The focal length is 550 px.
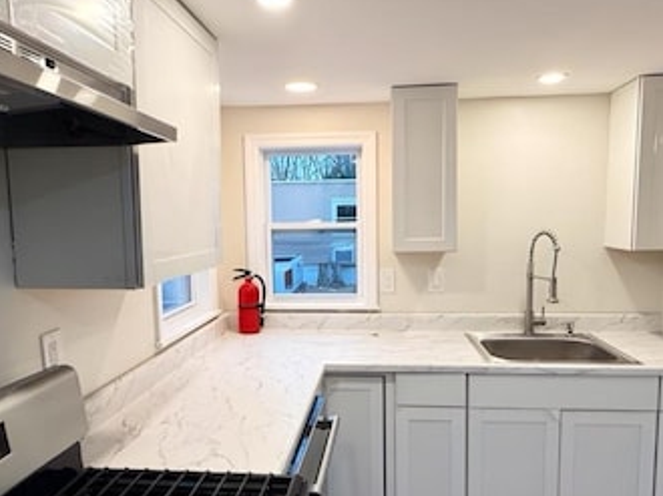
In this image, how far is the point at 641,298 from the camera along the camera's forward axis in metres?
2.90

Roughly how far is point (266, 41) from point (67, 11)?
39.0 inches

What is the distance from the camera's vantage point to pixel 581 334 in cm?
283

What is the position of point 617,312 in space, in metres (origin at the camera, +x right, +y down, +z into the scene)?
(1.54, 0.35, 2.92)

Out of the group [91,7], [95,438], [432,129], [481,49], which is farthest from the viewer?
[432,129]

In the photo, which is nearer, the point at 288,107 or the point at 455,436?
the point at 455,436

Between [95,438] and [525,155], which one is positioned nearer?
[95,438]

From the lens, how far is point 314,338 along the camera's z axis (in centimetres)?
286

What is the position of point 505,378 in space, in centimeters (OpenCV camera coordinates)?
(75, 57, 234)

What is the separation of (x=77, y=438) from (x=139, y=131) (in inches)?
28.2

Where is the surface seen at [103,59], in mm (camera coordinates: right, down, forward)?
(-495, -408, 1211)

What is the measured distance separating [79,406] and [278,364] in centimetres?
114

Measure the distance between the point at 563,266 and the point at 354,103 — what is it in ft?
4.71

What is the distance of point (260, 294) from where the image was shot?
9.93 ft

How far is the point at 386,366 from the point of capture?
2366mm

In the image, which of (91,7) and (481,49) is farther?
(481,49)

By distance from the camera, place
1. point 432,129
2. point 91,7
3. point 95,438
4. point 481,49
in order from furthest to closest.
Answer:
point 432,129 → point 481,49 → point 95,438 → point 91,7

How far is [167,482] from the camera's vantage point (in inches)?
49.1

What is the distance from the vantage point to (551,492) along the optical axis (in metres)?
2.33

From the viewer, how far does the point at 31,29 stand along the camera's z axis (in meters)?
1.00

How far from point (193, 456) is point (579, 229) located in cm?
235

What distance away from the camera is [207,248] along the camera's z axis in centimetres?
179

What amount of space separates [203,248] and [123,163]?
0.53m
